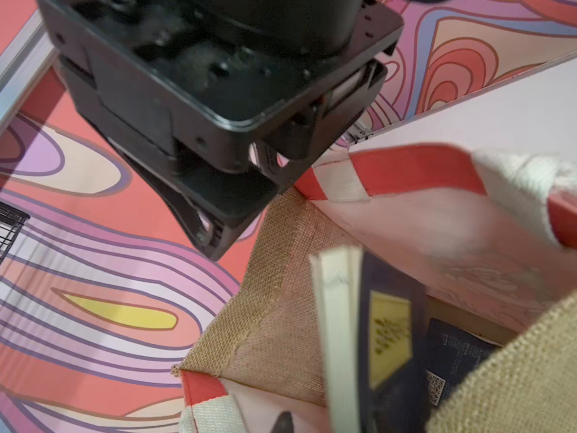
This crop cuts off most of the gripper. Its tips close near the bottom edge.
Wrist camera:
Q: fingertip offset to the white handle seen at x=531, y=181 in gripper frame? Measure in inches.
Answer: right by 2.7 inches, up by 2.2 inches, forward by 1.7 inches
